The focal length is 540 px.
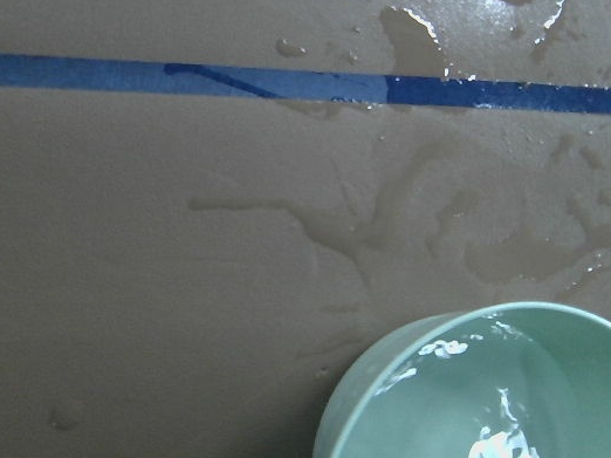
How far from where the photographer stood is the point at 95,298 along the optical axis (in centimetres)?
16.5

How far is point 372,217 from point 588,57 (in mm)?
106

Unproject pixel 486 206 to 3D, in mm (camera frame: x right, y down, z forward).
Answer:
(65, -8, 198)

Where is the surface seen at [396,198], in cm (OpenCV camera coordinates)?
(3.1, -1.1, 18.9)

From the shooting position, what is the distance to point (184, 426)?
0.172m

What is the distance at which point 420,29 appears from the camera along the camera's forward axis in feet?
0.626

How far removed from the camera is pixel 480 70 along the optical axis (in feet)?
0.646

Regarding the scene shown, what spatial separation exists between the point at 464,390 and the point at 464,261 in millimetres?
44

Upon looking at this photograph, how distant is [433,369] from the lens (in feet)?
0.607

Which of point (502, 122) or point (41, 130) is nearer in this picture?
point (41, 130)

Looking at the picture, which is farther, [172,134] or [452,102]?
[452,102]

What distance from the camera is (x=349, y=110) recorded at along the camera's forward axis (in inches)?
7.27

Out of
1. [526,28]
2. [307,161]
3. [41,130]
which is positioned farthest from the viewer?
[526,28]

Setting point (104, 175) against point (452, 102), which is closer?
point (104, 175)

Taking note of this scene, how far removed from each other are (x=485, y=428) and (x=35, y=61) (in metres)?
0.189

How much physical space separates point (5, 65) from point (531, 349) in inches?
7.65

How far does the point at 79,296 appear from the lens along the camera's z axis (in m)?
0.164

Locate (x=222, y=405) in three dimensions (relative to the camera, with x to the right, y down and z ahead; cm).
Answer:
(-2.7, 5.7, 17.5)

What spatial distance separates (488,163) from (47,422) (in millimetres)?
169

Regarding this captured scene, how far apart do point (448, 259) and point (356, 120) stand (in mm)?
59

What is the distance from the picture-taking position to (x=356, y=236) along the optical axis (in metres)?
0.186

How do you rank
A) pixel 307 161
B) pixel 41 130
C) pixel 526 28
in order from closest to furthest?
pixel 41 130 < pixel 307 161 < pixel 526 28

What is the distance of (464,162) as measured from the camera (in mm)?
196
